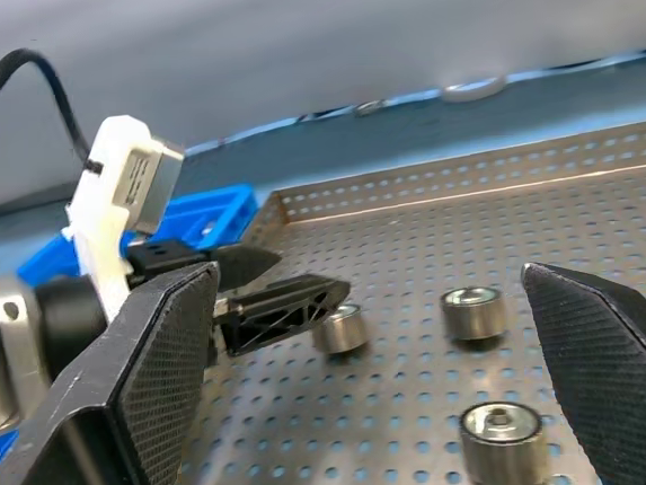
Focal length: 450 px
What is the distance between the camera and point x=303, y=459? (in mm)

236 millimetres.

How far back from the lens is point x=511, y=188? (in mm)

406 millimetres.

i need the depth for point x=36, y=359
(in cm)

15.8 centimetres.

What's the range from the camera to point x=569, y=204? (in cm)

35.8 centimetres.

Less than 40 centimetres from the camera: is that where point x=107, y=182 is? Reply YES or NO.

YES.

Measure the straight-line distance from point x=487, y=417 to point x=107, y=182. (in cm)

19.3 centimetres.

